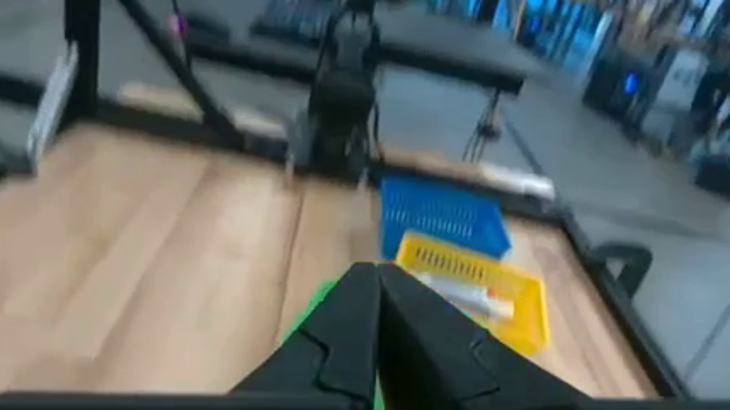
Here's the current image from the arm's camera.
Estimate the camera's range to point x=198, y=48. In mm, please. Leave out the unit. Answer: 1040
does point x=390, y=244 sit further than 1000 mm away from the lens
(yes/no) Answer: No.
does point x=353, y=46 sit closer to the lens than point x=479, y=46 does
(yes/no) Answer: Yes.
